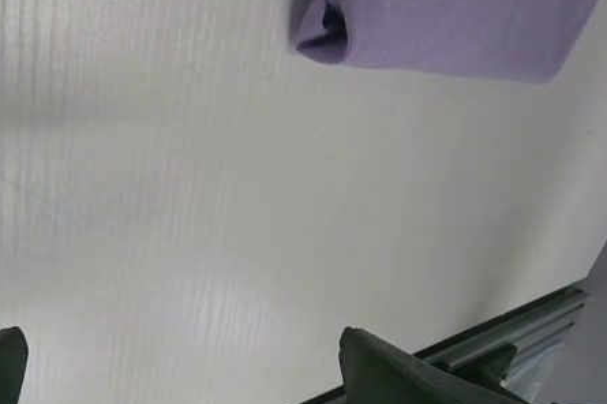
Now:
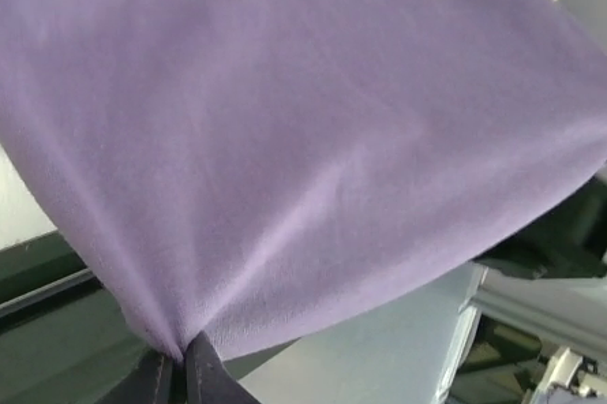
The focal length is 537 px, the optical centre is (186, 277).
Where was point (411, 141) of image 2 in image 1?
out of view
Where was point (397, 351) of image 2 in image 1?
out of view
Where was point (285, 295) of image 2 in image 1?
out of view
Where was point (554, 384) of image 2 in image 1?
out of view
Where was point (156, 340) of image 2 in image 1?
on the gripper
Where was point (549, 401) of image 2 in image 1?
out of view
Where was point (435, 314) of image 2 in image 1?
out of view
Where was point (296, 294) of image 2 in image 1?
out of view
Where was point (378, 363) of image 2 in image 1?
out of view
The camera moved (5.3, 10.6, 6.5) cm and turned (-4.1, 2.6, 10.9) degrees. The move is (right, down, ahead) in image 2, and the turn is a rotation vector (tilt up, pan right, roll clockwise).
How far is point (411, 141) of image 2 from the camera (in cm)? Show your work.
Same point in image 1: out of view, so can't triangulate
Depth ≈ 18.5 cm
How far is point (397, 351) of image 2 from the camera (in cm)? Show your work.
Same point in image 1: out of view, so can't triangulate
Depth ≈ 64.2 cm
